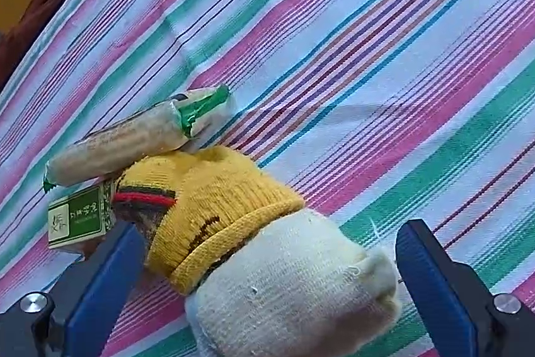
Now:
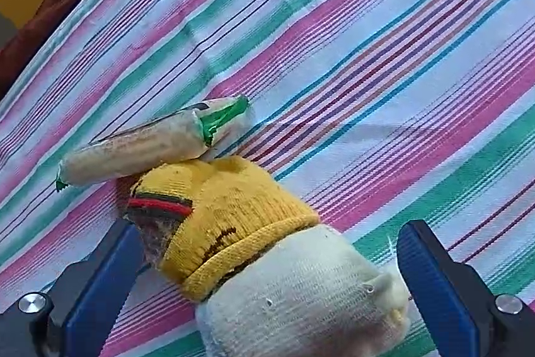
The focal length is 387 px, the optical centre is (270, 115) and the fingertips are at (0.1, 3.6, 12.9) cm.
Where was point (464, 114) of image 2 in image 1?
[447, 89]
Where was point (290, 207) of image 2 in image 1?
[273, 193]
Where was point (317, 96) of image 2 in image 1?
[296, 81]
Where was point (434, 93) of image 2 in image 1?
[415, 70]
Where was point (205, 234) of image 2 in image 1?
[189, 225]
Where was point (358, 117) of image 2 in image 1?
[339, 99]
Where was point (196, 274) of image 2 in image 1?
[183, 265]
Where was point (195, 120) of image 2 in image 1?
[173, 111]
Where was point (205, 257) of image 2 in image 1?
[190, 248]
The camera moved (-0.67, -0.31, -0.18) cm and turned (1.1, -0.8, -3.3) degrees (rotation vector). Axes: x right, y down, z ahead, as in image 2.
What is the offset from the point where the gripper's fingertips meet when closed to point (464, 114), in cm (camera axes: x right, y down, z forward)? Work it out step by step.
In image 1: (447, 89)
Lens distortion: too large to triangulate
Depth by eye ≈ 14.9 cm
Right of the camera ≈ 8.2 cm
Down from the camera ≈ -0.1 cm
Offset = (right, down, depth) - fingertips = (8.2, -0.1, 14.9) - (0.1, 3.6, 12.9) = (8.1, -3.7, 2.0) cm
Would closing now pinch that exact spot? no
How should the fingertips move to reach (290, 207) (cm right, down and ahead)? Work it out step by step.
In image 1: (273, 193)
Lens distortion: small
Corrected for the turn = (273, 193) rotated by (-1.1, 0.8, 3.3) degrees = (274, 201)
Disparity in x = 274 - 290 = -16 px
Pixels from centre = 274 - 270 = 4 px
Depth = (focal length · move right - pixels from centre · move ahead) / disparity = (387 · (-0.67) - 4 · (-0.18)) / (-16) = (-259.29 - (-0.72)) / (-16) = -258.57 / (-16) = 16.2 cm
Right of the camera = (x - centre x) · depth / focal length = (290 - 270) · 16.2 / 387 = 0.8 cm
Down from the camera = (y - centre y) · depth / focal length = (207 - 115) · 16.2 / 387 = 3.9 cm
Offset = (right, down, depth) - fingertips = (0.8, 3.9, 16.2) - (0.1, 3.6, 12.9) = (0.7, 0.3, 3.3) cm
Would closing now pinch that exact spot? no
